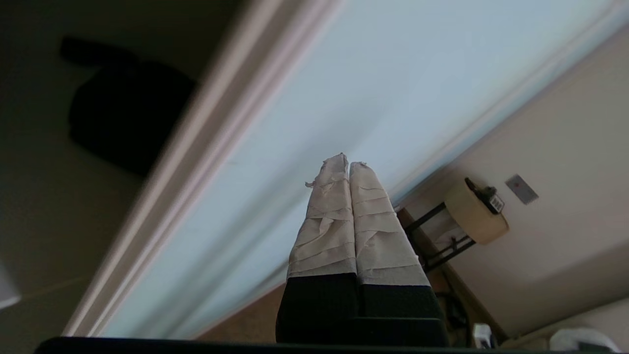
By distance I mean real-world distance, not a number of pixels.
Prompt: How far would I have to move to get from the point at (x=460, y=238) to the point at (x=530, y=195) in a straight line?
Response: 54 cm

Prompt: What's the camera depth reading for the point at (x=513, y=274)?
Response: 224 cm

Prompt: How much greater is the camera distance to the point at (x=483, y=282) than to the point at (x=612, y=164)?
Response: 47 cm

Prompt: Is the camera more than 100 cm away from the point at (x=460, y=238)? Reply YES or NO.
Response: YES

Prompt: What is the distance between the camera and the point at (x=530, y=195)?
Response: 212 cm

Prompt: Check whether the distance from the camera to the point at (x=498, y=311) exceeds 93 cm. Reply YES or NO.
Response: YES

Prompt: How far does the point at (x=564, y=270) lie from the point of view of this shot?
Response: 207 cm

